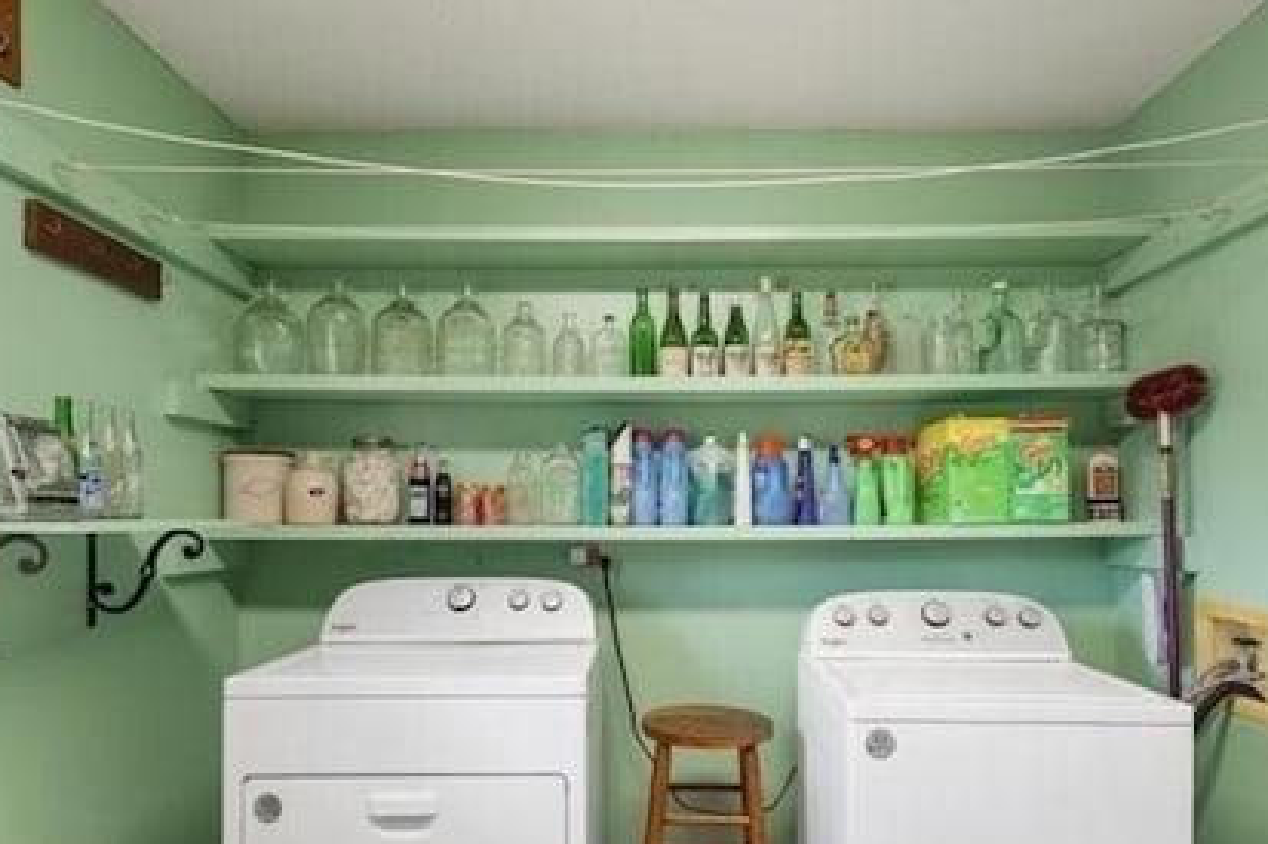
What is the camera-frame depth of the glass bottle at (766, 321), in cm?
247.1
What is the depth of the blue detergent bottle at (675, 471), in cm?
240.4
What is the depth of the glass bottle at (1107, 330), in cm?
244.9
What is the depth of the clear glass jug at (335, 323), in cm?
247.9
